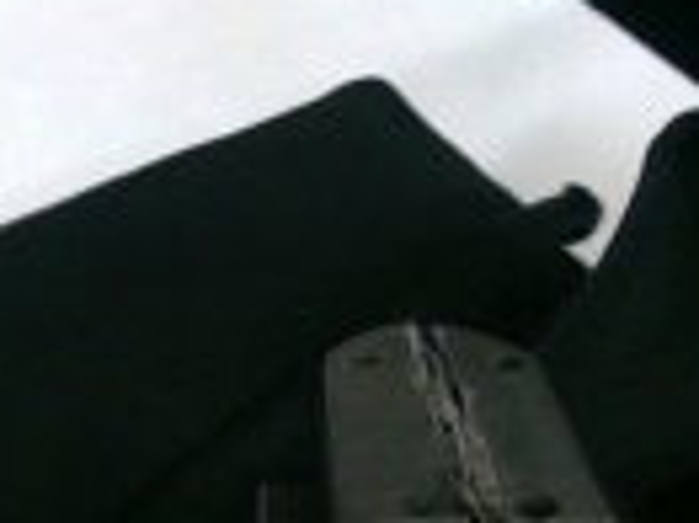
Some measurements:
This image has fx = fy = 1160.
the spot at (x=360, y=114) vs the spot at (x=536, y=88) farther	spot at (x=536, y=88)
far object the spot at (x=66, y=264) vs the spot at (x=488, y=520)	spot at (x=66, y=264)
camera-to-spot at (x=504, y=248) distance (cm)	36.7
the spot at (x=194, y=424) distance to camera (cm)	26.6
